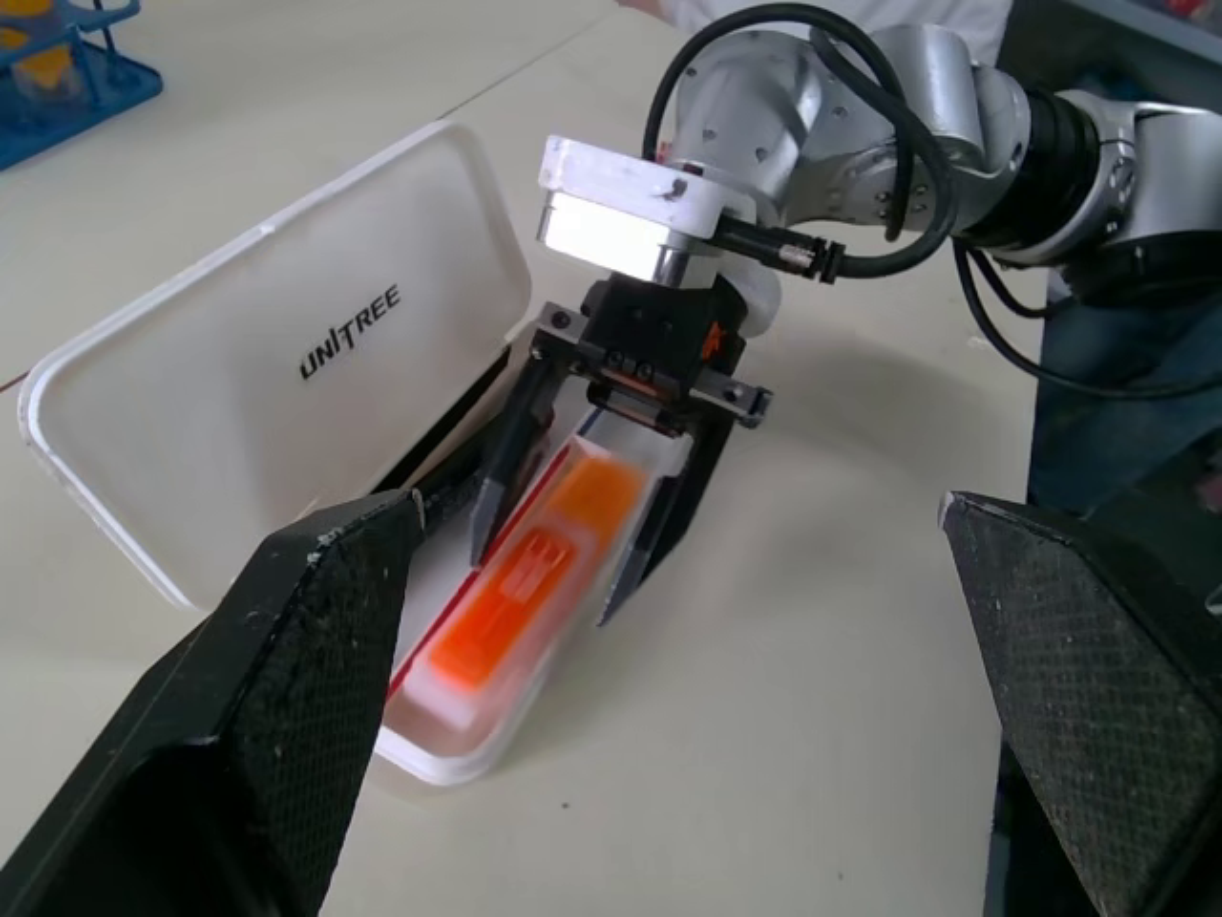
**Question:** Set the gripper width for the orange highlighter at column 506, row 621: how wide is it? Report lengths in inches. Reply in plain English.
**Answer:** 1.3 in or so.

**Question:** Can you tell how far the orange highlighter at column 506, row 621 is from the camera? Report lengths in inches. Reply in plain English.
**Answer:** Approximately 9.9 in.

